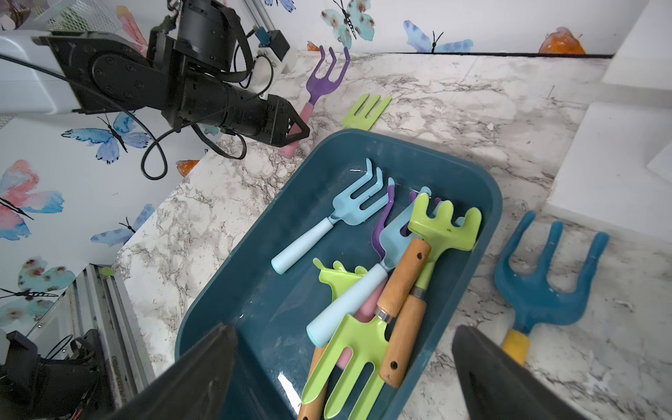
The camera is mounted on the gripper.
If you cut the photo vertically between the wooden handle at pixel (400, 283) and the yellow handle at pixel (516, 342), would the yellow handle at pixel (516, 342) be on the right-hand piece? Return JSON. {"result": "yes"}
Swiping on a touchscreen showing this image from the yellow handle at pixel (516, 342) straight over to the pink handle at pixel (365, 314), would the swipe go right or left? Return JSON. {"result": "left"}
